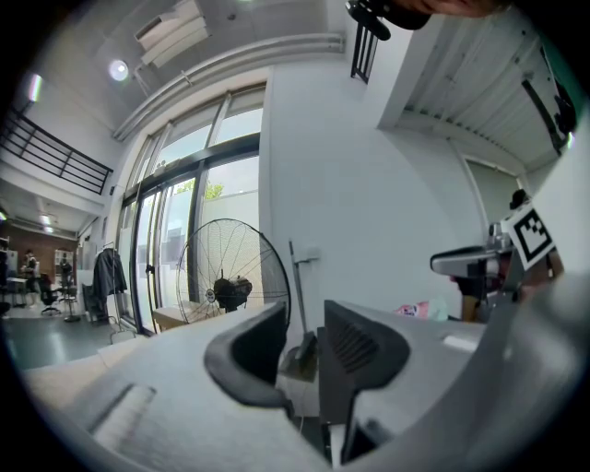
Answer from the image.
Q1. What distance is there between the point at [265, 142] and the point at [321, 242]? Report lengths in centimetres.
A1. 102.9

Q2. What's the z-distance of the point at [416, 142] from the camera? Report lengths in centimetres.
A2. 101.4

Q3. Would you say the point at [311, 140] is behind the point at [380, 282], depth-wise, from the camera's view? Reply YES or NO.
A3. YES

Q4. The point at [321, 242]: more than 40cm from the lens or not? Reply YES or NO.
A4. YES

